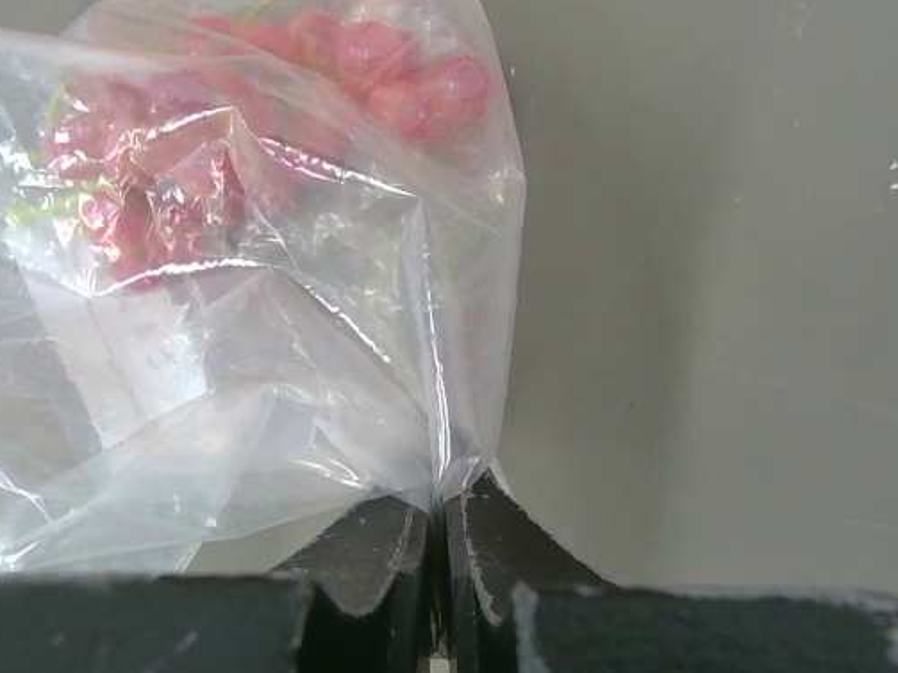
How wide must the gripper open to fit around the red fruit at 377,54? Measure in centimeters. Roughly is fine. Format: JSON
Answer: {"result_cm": 3}
